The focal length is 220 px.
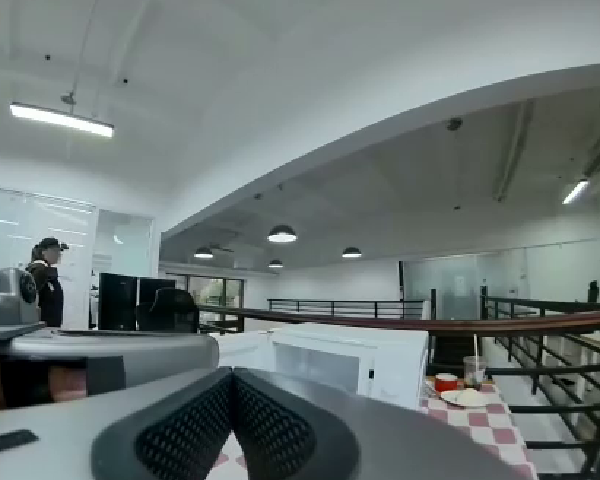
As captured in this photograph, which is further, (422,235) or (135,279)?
(422,235)

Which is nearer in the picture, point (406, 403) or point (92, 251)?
point (406, 403)

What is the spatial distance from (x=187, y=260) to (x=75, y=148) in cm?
382.3

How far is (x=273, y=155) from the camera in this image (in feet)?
6.157

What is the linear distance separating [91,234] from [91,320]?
51.66 inches

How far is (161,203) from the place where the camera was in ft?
10.694

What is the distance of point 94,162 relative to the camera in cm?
241.8

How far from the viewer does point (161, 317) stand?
4.045ft

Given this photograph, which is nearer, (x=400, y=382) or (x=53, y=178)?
(x=400, y=382)

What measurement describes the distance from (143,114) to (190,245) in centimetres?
365.1

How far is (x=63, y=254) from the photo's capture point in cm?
192.1

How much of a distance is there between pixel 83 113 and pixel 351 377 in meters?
4.181

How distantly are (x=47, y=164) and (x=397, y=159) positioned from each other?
556.7 centimetres

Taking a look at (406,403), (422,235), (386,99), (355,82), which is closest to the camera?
(406,403)

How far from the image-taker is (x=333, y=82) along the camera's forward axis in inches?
64.16

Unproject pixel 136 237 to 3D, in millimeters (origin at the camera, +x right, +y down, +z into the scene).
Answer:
(-2597, -107, 2933)

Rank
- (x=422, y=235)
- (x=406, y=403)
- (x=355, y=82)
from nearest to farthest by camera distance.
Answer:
(x=406, y=403) → (x=355, y=82) → (x=422, y=235)

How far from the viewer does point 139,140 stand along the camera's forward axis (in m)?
2.910

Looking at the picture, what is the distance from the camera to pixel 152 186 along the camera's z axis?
3175mm

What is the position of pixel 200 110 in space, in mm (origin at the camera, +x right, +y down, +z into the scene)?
(-1328, -1949, 2808)

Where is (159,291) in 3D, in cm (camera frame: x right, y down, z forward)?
(-91.4, 33.2, 123.5)

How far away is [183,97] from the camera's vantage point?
2.518 meters

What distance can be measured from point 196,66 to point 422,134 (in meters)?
3.188
